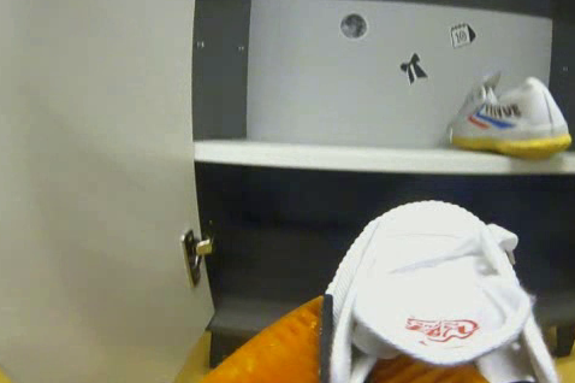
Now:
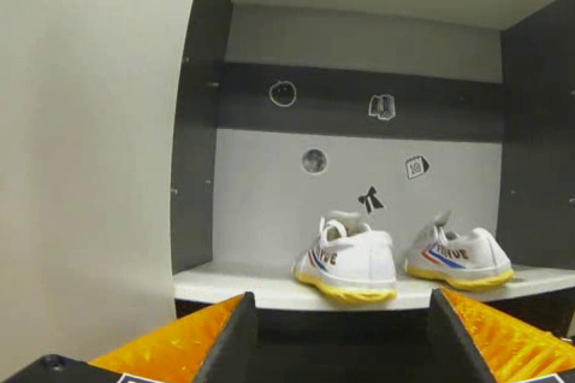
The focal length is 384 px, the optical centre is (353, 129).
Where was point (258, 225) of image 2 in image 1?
[293, 91]
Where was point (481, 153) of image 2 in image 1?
[531, 26]
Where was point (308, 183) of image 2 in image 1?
[347, 48]
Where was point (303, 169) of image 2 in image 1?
[342, 34]
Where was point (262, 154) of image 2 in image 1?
[299, 20]
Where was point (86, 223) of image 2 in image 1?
[90, 41]
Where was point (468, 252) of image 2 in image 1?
[521, 107]
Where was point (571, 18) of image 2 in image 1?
out of view
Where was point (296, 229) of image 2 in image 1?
[334, 94]
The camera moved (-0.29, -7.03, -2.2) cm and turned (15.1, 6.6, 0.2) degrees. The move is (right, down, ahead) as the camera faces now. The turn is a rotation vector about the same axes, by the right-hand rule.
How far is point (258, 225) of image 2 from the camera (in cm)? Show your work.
Match in image 1: (293, 91)
Lens distortion: too large to triangulate
Estimated depth ≈ 57.7 cm
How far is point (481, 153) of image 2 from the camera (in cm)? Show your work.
Match in image 1: (531, 26)
Lens distortion: too large to triangulate
Estimated depth ≈ 61.9 cm
